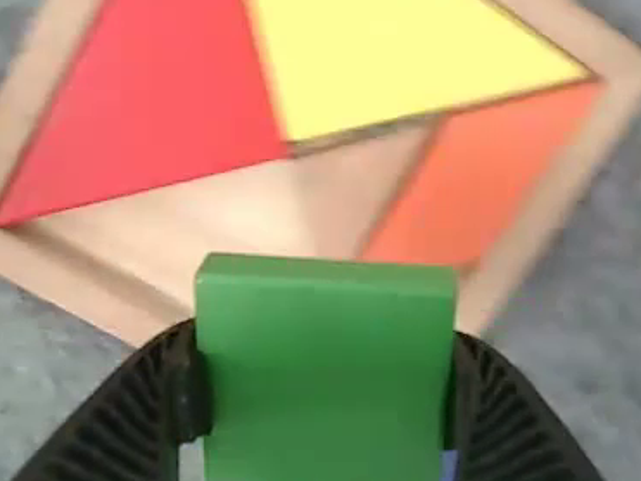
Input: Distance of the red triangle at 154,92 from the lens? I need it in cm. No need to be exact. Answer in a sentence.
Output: I'd say 18 cm.
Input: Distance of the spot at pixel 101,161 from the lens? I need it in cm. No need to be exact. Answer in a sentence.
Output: I'd say 18 cm.
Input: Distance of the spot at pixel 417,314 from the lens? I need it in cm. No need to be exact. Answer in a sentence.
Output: I'd say 12 cm.
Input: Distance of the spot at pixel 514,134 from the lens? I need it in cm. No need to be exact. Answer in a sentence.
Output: I'd say 18 cm.
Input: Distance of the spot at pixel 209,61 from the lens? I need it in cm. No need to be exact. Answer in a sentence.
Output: I'd say 18 cm.
